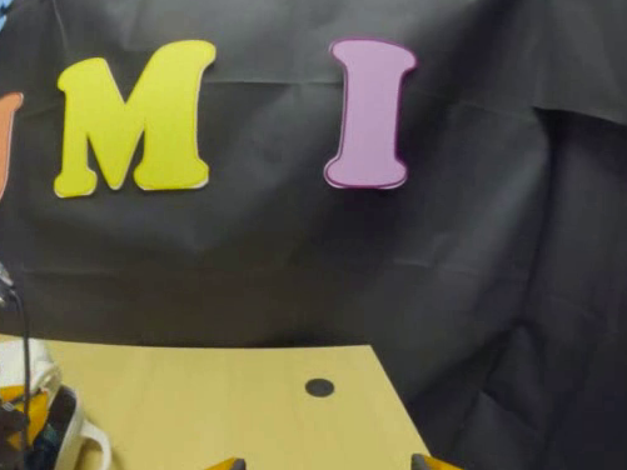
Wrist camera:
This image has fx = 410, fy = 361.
Please tell me the depth of the point at (94,213) as seen from the camera. I need it in centimeters.
Answer: Around 73.3 centimeters
Could you check which is nearer to the camera, the point at (404,340) or the point at (207,376)?
Answer: The point at (207,376)
What distance is the point at (287,311) from the camera at (centimeters)?
Answer: Around 84.1 centimeters
Give the depth of the point at (478,201) relative to the camera. I need it in centimeters.
Answer: Around 85.6 centimeters
How far into the scene is the point at (9,224), counting from the camera (centimeters)?
Answer: Around 68.9 centimeters
I want to know how far the point at (399,179) is from the camera. I need it in centimeters.
Answer: Around 80.1 centimeters
